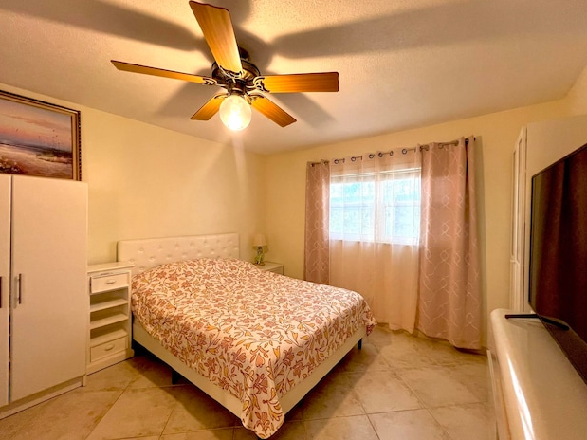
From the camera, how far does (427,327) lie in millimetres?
2606

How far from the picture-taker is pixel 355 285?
319 cm

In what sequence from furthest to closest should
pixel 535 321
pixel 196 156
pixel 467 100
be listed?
1. pixel 196 156
2. pixel 467 100
3. pixel 535 321

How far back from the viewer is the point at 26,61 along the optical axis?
1.61 metres

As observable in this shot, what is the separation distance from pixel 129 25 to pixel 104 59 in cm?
47

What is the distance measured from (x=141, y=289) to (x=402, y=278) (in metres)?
2.89

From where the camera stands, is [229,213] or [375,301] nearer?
[375,301]

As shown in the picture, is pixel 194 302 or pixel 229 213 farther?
pixel 229 213

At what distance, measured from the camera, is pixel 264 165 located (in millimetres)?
4106

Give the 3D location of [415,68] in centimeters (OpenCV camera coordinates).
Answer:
(86, -106, 161)

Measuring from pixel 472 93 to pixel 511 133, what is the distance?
2.38 feet

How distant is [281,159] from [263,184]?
21.2 inches

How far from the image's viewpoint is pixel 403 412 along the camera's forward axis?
1.70 meters

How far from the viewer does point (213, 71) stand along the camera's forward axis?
1.44m

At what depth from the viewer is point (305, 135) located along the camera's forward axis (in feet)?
9.83

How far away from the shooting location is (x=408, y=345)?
2.56 m

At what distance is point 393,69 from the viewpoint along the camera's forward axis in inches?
63.8

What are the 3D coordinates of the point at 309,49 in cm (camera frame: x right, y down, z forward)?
(10, -107, 145)

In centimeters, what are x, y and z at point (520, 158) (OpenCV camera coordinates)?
(180, -48, 180)

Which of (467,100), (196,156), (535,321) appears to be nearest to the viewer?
(535,321)

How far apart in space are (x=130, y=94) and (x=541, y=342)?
328 centimetres

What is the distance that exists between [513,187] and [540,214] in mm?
1098
